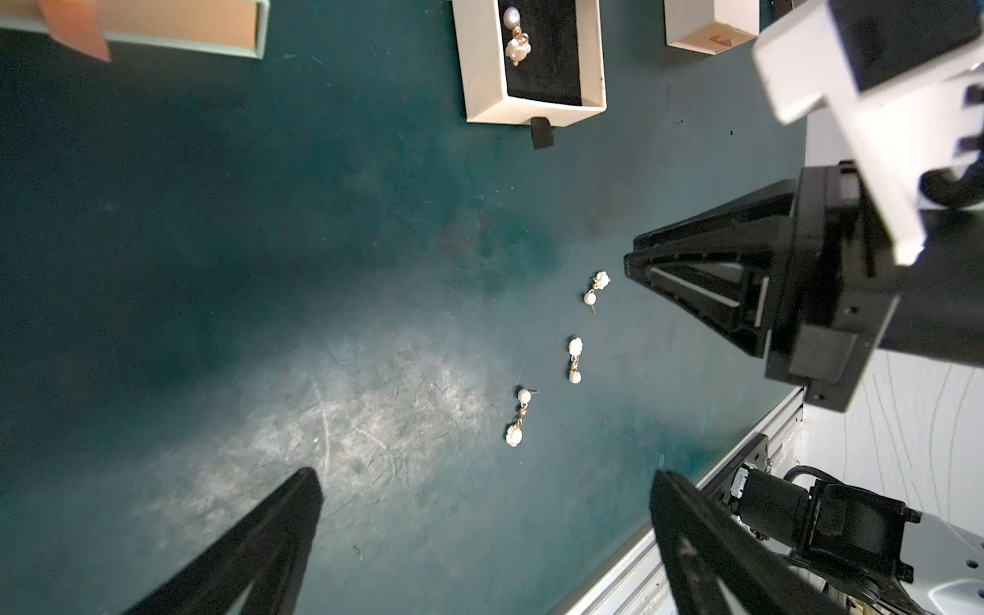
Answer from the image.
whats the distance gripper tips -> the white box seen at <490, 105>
14.9 centimeters
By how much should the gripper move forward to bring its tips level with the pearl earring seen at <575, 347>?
13.5 centimeters
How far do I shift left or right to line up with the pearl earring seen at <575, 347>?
right: 5.9 centimeters
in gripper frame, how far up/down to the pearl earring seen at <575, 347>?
down: 4.6 centimeters
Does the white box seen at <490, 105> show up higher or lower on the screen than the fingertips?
higher
